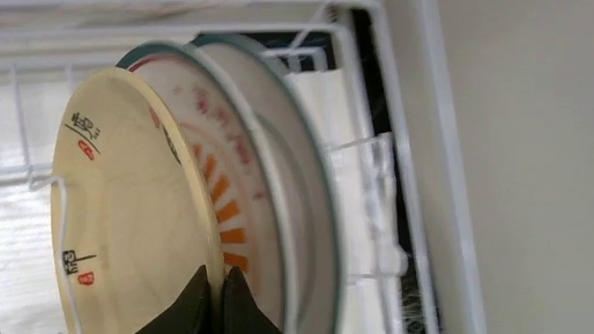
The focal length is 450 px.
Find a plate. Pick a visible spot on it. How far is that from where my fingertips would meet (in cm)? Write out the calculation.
Where the fingertips would meet: pixel (221, 277), depth ≈ 14.9 cm
Plate: pixel (259, 75), depth ≈ 16.5 cm
Ahead = object depth - fingertip depth = 16.5 - 14.9 = 1.6 cm
Right of the fingertips ≈ 1.3 cm
Down from the fingertips ≈ -7.2 cm
Total distance = sqrt(ahead^2 + right^2 + down^2) = sqrt(1.6^2 + 1.3^2 + (-7.2)^2) = 7.5 cm
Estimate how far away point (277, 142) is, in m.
0.157
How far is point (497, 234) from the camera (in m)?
0.326
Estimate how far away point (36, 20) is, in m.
0.289
